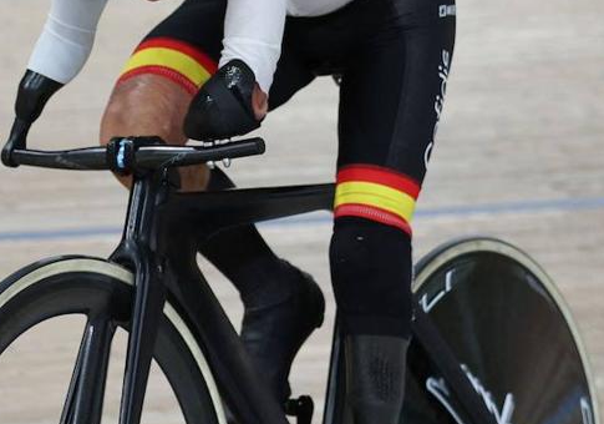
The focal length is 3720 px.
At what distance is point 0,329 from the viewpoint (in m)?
4.27

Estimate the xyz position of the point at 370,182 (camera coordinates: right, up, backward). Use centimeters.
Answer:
(9, 4, -483)

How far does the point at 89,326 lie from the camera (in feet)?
14.7

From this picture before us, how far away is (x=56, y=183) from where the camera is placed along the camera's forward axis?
1165 centimetres

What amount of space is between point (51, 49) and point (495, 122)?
333 inches

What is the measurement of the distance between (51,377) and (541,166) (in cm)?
416

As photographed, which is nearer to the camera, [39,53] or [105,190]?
[39,53]

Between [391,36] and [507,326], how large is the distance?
0.77m

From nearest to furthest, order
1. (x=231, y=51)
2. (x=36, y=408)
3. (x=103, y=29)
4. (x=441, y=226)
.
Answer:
(x=231, y=51) → (x=36, y=408) → (x=441, y=226) → (x=103, y=29)

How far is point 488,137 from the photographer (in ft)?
42.4

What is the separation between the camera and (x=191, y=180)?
4.85 meters

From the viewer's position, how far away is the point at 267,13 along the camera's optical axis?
441 cm

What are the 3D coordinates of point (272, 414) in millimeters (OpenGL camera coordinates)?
(-39, -265, -4867)

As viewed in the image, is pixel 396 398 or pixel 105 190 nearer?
pixel 396 398

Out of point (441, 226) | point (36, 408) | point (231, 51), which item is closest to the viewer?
point (231, 51)

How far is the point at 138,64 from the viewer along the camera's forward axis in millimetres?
4962

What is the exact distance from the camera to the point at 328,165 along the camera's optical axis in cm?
1231

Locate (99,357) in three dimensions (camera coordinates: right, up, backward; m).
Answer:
(-0.24, -0.17, -4.44)

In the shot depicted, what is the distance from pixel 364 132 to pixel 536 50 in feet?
31.2

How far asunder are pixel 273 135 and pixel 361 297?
7.97 meters

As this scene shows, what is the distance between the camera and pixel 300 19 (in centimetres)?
509

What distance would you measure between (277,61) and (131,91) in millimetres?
323

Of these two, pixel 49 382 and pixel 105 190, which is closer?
pixel 49 382
